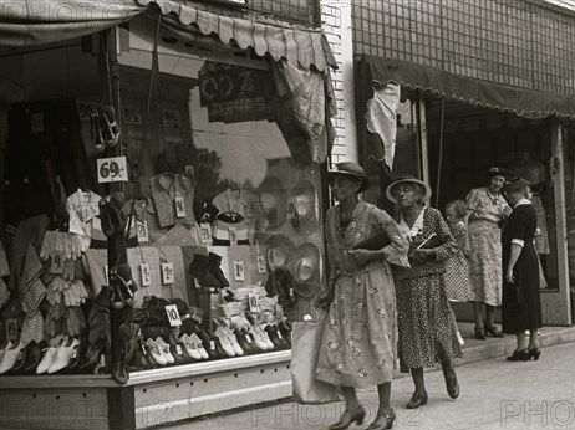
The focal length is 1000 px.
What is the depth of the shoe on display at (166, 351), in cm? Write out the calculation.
Edges: (158, 336), (172, 363)
Real span across the view ≈ 23.6 cm
Span in the image = √((172 - 158)² + (363 - 336)²) = 30 px
Depth = focal length × real span / span in the image = 1000 × 23.6 / 30 = 786.7 cm
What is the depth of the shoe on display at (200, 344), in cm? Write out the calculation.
Edges: (192, 332), (206, 359)
Real span across the view ≈ 23.9 cm
Span in the image = √((206 - 192)² + (359 - 332)²) = 30 px
Depth = focal length × real span / span in the image = 1000 × 23.9 / 30 = 796.7 cm
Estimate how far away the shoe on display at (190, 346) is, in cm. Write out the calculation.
Edges: (184, 333), (197, 360)
Real span across the view ≈ 23.4 cm
Span in the image = √((197 - 184)² + (360 - 333)²) = 30 px
Depth = focal length × real span / span in the image = 1000 × 23.4 / 30 = 780.0 cm
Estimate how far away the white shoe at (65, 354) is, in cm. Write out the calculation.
Edges: (73, 338), (56, 372)
Real span across the view ≈ 28.4 cm
Span in the image = √((73 - 56)² + (372 - 338)²) = 38 px
Depth = focal length × real span / span in the image = 1000 × 28.4 / 38 = 747.4 cm
